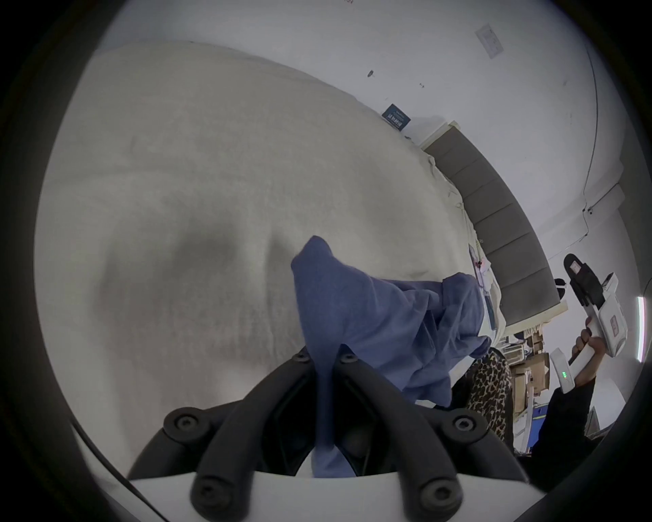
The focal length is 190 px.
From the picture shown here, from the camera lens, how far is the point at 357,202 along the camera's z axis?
0.27m

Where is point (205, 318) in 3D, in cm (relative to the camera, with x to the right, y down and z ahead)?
(-8.1, 3.9, 11.0)

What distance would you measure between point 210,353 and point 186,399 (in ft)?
0.12

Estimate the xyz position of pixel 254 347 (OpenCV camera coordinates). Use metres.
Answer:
(-0.051, 0.061, 0.122)

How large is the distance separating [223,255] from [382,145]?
539 millimetres

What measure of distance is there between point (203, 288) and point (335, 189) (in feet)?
0.66

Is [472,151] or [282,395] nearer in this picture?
[282,395]

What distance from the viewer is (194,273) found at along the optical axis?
116 mm

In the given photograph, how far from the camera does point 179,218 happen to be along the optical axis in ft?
0.40

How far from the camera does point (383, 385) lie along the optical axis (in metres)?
0.07

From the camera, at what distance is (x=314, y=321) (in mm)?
122

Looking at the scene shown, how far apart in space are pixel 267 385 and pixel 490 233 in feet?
3.20

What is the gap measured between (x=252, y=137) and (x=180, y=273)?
0.19 metres

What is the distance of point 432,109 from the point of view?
818 millimetres

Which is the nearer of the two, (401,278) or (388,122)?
(401,278)

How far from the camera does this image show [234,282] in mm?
131

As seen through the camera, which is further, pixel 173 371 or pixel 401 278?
pixel 401 278

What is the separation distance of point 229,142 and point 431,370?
1.152ft

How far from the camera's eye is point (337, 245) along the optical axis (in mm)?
210

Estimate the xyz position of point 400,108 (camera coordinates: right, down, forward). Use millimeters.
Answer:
(431, -892, 839)

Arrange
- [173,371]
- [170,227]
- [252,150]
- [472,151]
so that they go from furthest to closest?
[472,151], [252,150], [170,227], [173,371]

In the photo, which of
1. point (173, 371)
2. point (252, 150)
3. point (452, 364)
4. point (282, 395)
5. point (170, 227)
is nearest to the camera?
point (282, 395)

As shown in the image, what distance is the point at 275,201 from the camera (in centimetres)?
18.2
